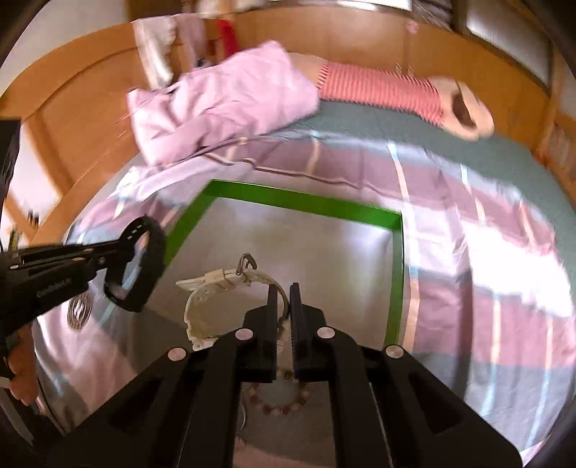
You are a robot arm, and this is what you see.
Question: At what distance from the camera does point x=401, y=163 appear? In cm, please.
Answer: I'd say 44.6 centimeters.

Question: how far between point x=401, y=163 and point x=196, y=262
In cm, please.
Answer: Approximately 47.3 centimeters.

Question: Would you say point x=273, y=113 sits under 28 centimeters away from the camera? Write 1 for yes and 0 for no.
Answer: 0

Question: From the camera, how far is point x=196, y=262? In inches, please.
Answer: Roughly 12.0 inches from the viewpoint.

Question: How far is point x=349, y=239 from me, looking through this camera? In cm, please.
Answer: Approximately 30.7 centimeters.

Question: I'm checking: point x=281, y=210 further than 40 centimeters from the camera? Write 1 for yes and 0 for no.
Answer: 0

